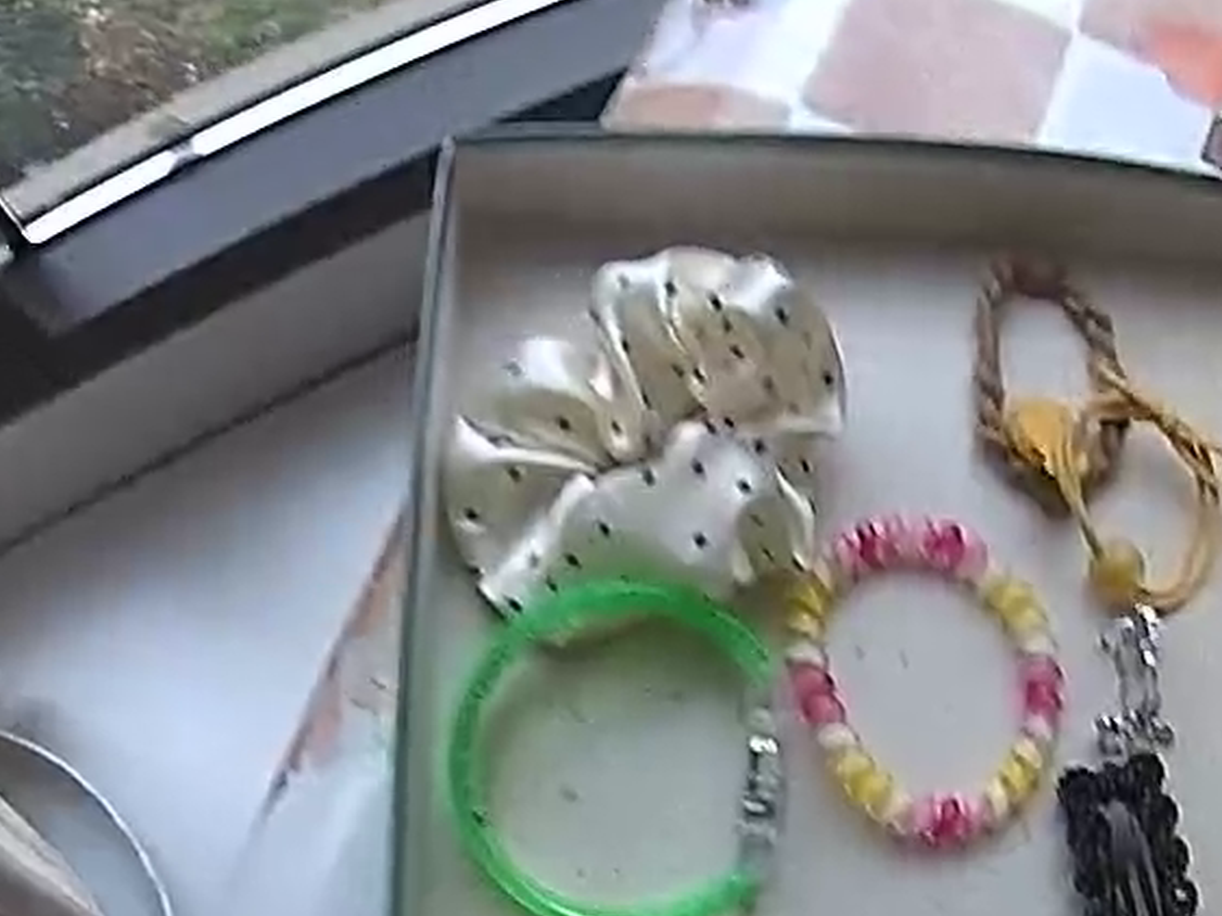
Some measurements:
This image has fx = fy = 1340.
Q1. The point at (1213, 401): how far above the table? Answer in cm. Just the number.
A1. 0.0

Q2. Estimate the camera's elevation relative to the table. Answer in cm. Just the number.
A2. 30.3

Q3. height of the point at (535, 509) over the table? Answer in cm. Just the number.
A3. 1.6

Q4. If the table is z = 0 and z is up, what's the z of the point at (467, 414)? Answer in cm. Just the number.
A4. 1.9

